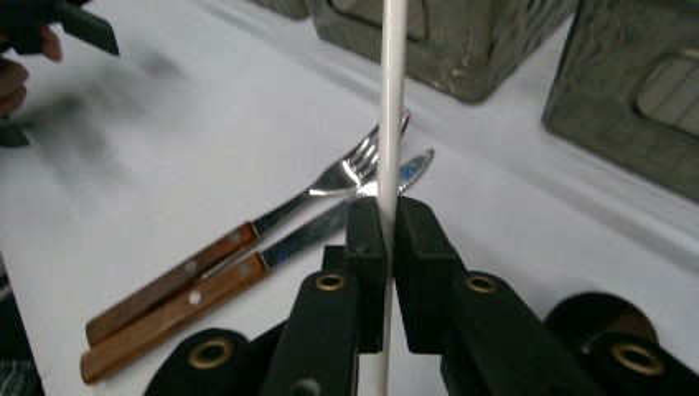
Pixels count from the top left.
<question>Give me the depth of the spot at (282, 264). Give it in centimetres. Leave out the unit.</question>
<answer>18.3</answer>
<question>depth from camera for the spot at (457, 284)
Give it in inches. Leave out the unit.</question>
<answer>2.7</answer>
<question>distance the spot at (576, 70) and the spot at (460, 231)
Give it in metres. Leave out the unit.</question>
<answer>0.085</answer>
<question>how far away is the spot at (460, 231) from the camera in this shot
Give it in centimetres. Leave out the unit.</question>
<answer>17.0</answer>
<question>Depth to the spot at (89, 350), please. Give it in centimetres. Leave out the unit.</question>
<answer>16.8</answer>
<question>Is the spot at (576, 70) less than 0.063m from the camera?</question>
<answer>No.</answer>
